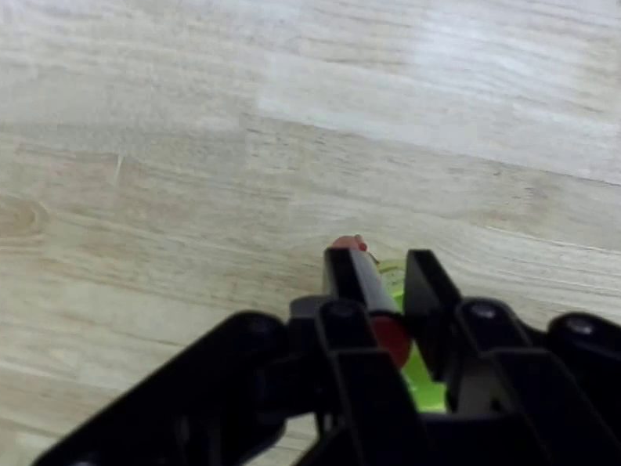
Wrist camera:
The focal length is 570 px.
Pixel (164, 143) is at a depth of 0.46 m.
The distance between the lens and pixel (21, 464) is 0.50 m.
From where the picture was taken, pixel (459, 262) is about 0.47 m away.
